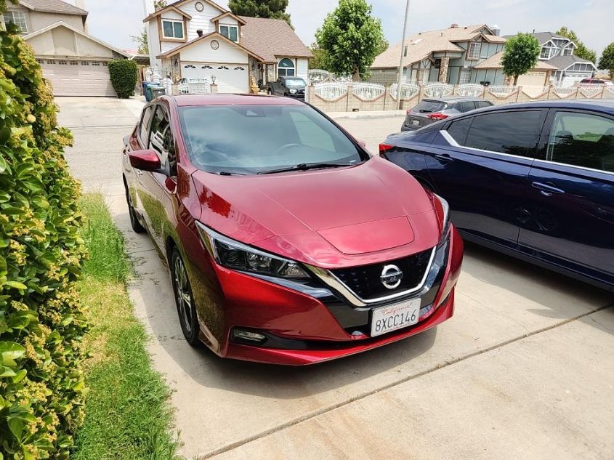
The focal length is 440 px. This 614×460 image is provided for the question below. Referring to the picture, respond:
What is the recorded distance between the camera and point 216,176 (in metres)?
3.02

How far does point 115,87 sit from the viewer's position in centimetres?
2948

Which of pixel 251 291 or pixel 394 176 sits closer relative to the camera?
pixel 251 291

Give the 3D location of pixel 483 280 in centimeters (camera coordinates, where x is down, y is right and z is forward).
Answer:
(47, 164, 412)

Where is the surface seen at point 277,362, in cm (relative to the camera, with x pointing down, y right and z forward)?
(73, -16, 246)

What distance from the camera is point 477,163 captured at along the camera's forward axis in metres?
4.26

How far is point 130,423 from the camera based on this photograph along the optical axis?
231 centimetres

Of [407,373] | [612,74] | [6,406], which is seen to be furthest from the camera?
[612,74]

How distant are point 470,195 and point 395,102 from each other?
22.2 m

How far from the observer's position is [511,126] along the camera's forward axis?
4.13m

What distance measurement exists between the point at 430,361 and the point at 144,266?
2.90m

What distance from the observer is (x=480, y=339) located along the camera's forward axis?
3166 mm

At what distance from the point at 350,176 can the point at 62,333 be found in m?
2.04

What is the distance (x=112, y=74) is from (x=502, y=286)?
31.2 m

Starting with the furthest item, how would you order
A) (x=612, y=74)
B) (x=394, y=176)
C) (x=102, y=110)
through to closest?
(x=612, y=74) → (x=102, y=110) → (x=394, y=176)

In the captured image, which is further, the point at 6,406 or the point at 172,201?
the point at 172,201

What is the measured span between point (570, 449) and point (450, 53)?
56270 millimetres

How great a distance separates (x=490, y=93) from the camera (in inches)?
1117

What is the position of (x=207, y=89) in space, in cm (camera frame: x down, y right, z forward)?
(-786, -555, 2473)

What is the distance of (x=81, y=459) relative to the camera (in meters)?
2.08

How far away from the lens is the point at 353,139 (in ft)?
13.1

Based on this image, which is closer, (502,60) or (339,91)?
(339,91)

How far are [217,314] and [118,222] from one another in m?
3.90
